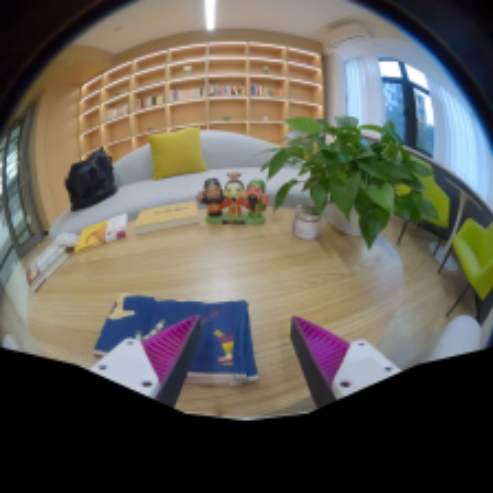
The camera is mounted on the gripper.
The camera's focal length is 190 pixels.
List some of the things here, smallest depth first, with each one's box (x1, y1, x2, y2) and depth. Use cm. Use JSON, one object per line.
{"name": "folded blue cloth", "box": [95, 295, 258, 385], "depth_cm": 23.2}
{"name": "green potted plant", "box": [262, 117, 438, 249], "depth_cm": 28.8}
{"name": "glass candle jar", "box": [293, 205, 321, 240], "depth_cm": 46.4}
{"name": "yellow book", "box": [75, 213, 128, 253], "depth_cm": 50.2}
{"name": "yellow book", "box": [134, 200, 198, 233], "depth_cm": 54.9}
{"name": "colorful figurine set", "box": [196, 172, 269, 224], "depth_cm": 55.1}
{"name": "yellow pillow", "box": [147, 128, 207, 180], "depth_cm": 119.6}
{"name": "light gray sofa", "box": [48, 130, 313, 238], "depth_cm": 137.3}

